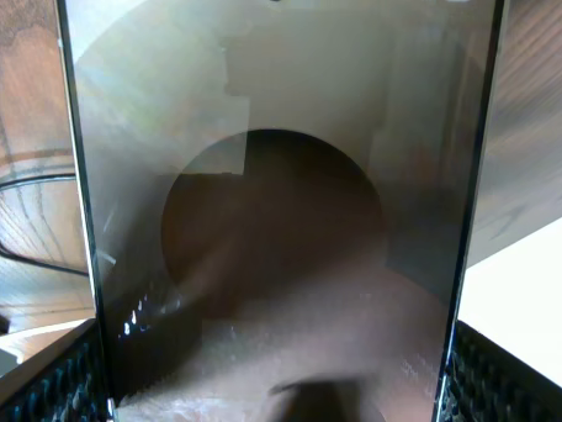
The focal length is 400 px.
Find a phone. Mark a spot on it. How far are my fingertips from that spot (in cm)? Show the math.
Where the fingertips would meet: pixel (280, 342), depth ~ 9.5 cm
Phone: pixel (279, 96), depth ~ 7.4 cm
Ahead = object depth - fingertip depth = 7.4 - 9.5 = -2.1 cm
Right of the fingertips ~ 0.0 cm
Down from the fingertips ~ -5.3 cm
Total distance = sqrt(ahead**2 + right**2 + down**2) = sqrt((-2.1)**2 + 0.0**2 + (-5.3)**2) = 5.7 cm
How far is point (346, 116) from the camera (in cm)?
7.5
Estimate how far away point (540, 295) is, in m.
0.575
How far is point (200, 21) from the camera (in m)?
0.071
